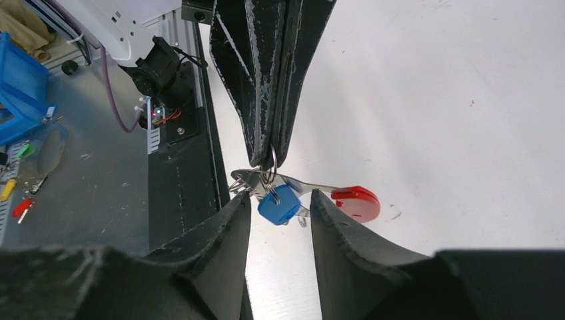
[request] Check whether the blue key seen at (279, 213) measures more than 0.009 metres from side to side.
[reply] Yes.
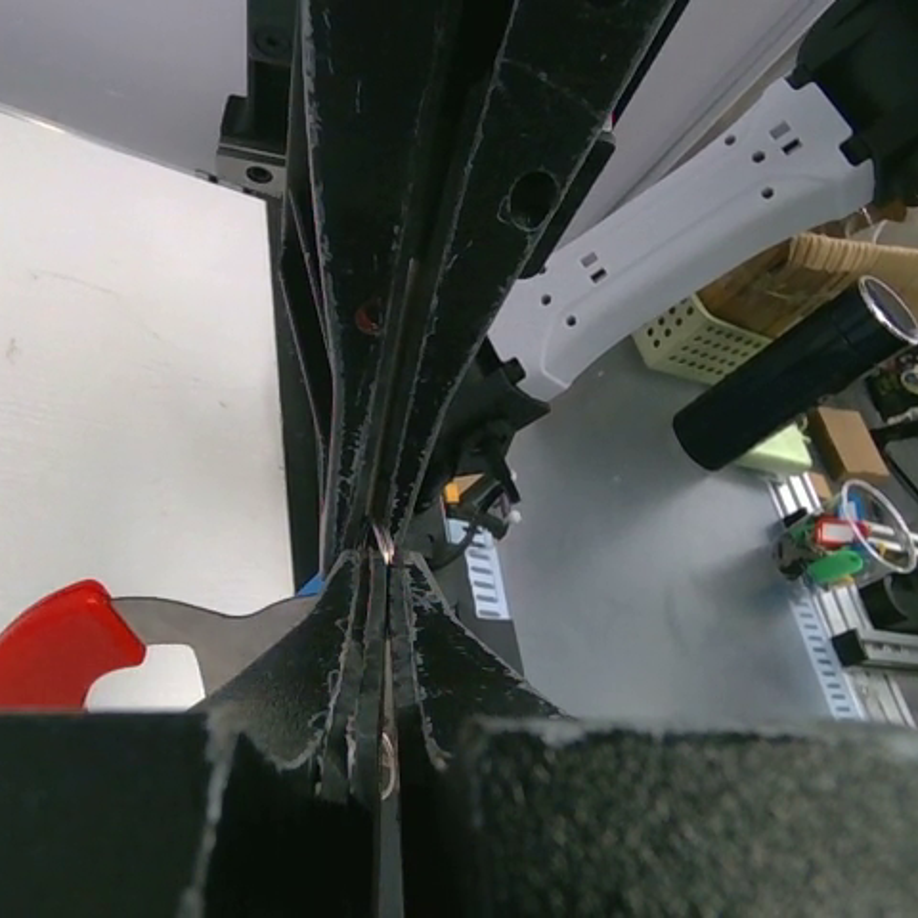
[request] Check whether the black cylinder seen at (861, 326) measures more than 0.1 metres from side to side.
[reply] No.
